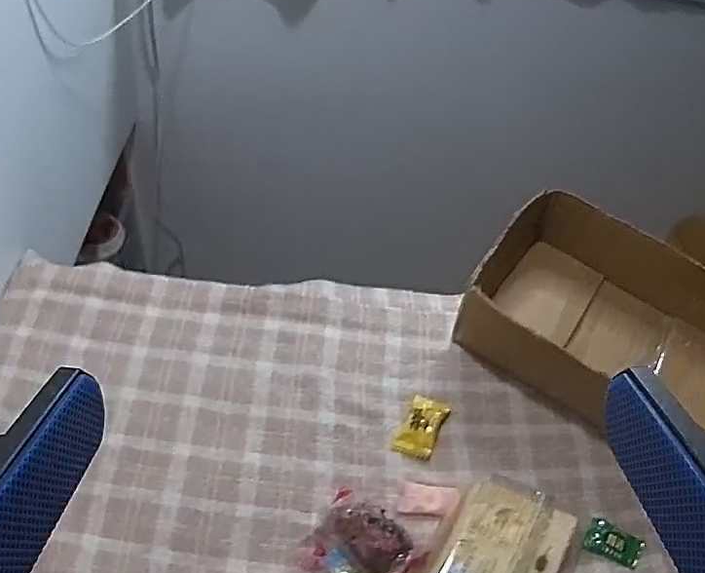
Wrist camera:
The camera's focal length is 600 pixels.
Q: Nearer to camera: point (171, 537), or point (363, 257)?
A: Point (171, 537)
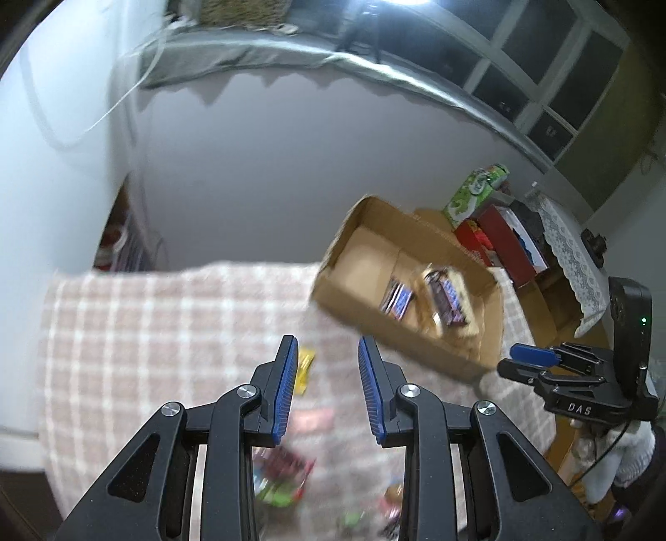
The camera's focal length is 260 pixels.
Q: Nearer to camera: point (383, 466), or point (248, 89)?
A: Point (383, 466)
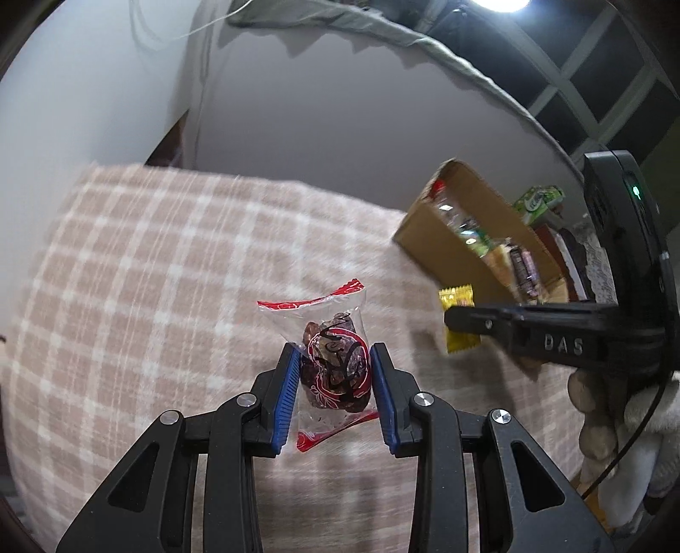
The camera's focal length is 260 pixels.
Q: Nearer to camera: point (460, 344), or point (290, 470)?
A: Point (290, 470)
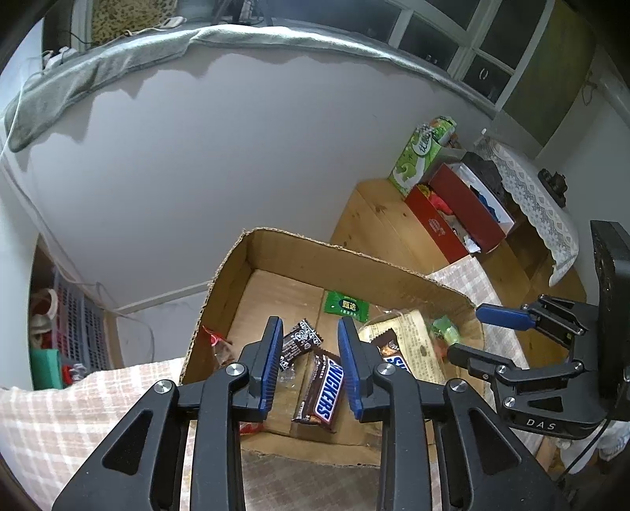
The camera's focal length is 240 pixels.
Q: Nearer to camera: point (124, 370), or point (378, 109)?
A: Point (124, 370)
